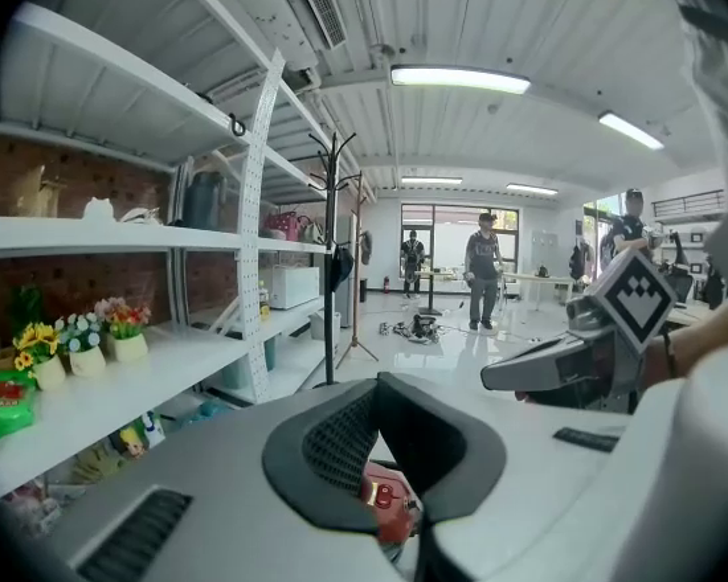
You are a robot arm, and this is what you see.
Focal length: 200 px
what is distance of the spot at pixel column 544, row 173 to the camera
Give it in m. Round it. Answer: 2.6
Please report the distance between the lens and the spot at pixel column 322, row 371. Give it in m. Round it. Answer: 1.6
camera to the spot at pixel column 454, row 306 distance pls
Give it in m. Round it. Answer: 4.0
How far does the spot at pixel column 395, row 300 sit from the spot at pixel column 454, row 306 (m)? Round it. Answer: 1.3
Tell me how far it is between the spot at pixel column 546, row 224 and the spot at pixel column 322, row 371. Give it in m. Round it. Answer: 6.6
